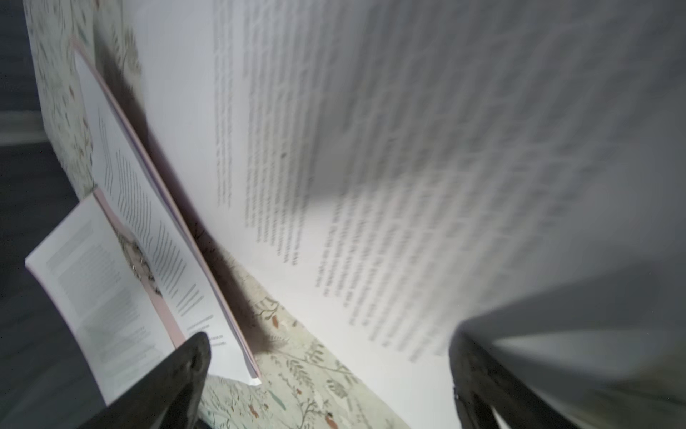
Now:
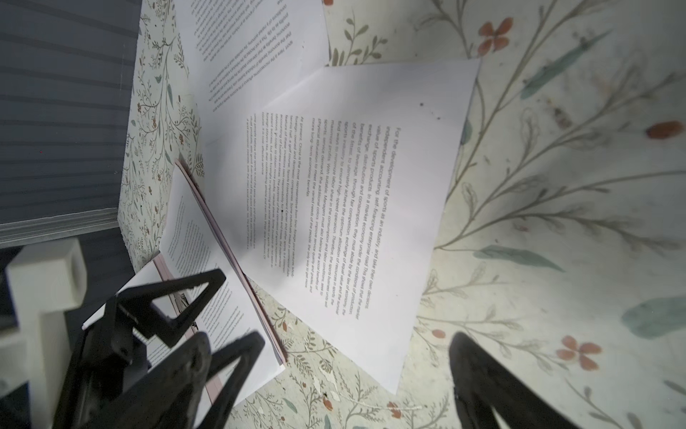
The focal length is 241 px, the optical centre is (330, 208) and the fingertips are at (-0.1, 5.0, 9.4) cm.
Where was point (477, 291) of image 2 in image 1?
out of view
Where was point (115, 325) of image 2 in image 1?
out of view
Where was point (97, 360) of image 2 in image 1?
out of view
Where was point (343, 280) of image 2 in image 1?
[398, 301]
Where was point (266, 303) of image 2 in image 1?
[248, 285]
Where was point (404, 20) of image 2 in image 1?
out of view
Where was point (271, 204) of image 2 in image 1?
[262, 140]
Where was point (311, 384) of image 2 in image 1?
[310, 395]
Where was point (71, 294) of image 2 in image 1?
out of view
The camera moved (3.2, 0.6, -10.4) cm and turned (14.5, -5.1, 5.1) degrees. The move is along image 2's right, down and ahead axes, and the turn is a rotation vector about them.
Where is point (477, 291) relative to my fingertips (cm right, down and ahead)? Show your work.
Match in image 1: out of view, so can't triangulate
Estimated depth ≈ 13.2 cm
Right of the camera ≈ 8.1 cm
Down from the camera ≈ 4.3 cm
Offset = (right, down, depth) - fingertips = (8.1, 4.3, 13.2) - (-0.1, 5.0, 9.4) = (8.2, -0.7, 3.8) cm
Between the fingers? no
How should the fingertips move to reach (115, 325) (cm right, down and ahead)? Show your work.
Match in image 1: out of view, so can't triangulate
Estimated depth ≈ 17.6 cm
Right of the camera ≈ -15.7 cm
Down from the camera ≈ 8.0 cm
Offset = (right, down, depth) - fingertips = (-15.7, 8.0, 17.6) - (-0.1, 5.0, 9.4) = (-15.6, 3.0, 8.2) cm
Between the fingers? no
